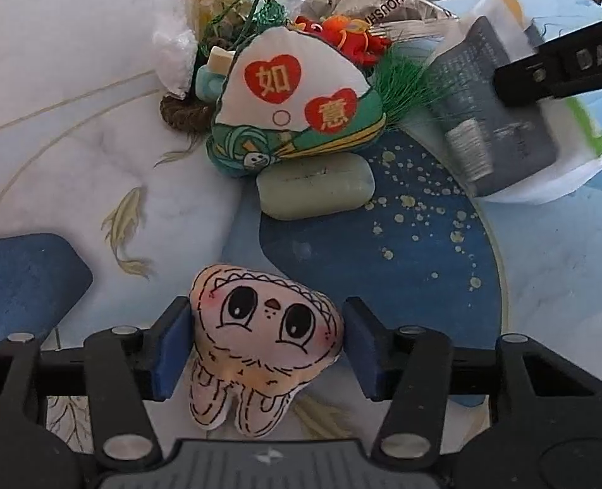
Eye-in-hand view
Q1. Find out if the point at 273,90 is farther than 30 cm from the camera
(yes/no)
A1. No.

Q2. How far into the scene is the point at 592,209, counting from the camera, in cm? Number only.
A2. 21.9

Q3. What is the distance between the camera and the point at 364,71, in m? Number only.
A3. 0.234

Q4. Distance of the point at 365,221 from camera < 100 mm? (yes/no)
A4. No.

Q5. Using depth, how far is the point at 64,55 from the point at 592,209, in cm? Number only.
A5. 34.5

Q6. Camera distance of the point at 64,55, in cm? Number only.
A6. 28.1

